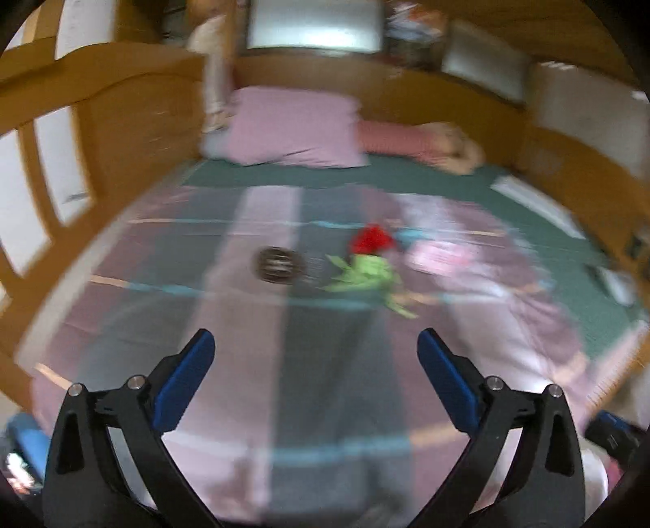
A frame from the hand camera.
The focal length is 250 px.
Operator: Which of the bed at (283,365) and the pink pillow at (292,126) is at the greater distance from the camera?
A) the pink pillow
B) the bed
Robot: A
Operator: Distance between the spot at pixel (445,156) and the pink pillow at (292,126) please
A) 115.1 centimetres
B) 193.8 centimetres
C) 40.6 centimetres
D) 68.4 centimetres
Robot: D
Operator: Which has the larger distance to the camera, the spot at pixel (463,204) or the spot at pixel (318,348)?
A) the spot at pixel (318,348)
B) the spot at pixel (463,204)
Robot: B
Operator: Is it the spot at pixel (160,271) or the striped bedspread at (260,365) that's farther from the camera?
A) the striped bedspread at (260,365)
B) the spot at pixel (160,271)
Robot: B
Operator: Tell me the distance from the viewpoint to the spot at pixel (445,156).
A) 94.1 centimetres
B) 199.8 centimetres
C) 424.2 centimetres
D) 44.3 centimetres
Robot: A
Operator: Let me know the depth of the spot at pixel (276,229).
A) 48.0 centimetres
B) 29.7 centimetres
Robot: A
Operator: Work out how far the spot at pixel (464,125) is from the camera's viewpoint.
A) 70.9 centimetres
B) 116.9 centimetres
Robot: B
Operator: So how far away from us is the spot at pixel (267,426) in this picture?
A) 6.0 centimetres
B) 20.8 centimetres
C) 11.2 centimetres
Robot: B
